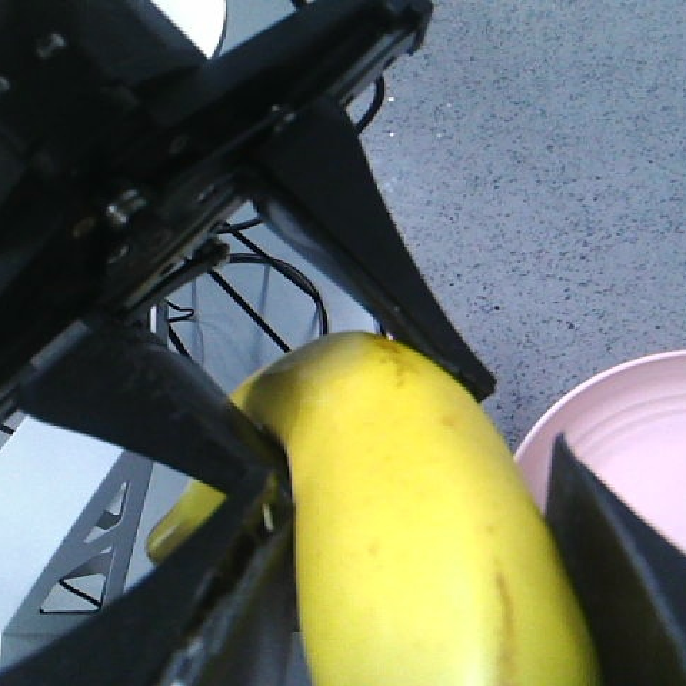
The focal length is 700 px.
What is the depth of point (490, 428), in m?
0.123
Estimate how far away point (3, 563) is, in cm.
51.6
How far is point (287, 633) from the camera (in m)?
0.108
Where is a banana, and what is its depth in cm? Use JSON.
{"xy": [432, 582], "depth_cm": 8.6}
